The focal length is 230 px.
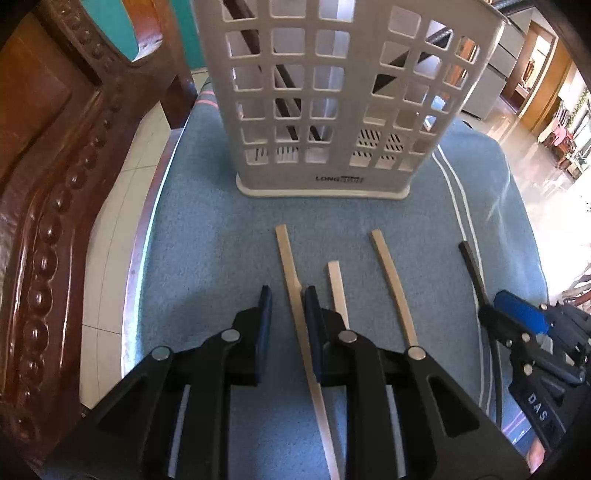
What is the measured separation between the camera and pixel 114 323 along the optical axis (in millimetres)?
674

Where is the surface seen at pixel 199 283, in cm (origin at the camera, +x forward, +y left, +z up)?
(13.7, 5.6, -2.9)

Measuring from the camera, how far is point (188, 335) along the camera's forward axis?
0.122m

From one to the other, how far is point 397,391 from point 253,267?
11.0 cm

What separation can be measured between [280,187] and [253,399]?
0.472 ft

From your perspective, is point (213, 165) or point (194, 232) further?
point (213, 165)

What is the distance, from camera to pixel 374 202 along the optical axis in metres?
0.169

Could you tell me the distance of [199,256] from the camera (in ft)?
0.476

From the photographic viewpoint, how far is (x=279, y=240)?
0.150 metres

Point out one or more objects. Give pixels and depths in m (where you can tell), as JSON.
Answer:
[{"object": "carved wooden chair", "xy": [48, 206]}, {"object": "blue towel", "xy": [207, 229], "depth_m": 0.153}, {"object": "white lattice utensil holder", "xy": [325, 99]}]

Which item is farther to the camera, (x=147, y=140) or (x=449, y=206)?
(x=147, y=140)

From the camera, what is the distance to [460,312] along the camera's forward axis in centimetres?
13.0

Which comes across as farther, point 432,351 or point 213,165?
point 213,165

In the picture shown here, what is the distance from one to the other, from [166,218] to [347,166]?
137mm

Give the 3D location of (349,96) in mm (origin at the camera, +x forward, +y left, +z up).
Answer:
(93, -31, 70)

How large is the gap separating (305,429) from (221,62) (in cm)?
19.7

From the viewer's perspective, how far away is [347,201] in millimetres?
169

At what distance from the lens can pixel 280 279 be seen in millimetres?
142
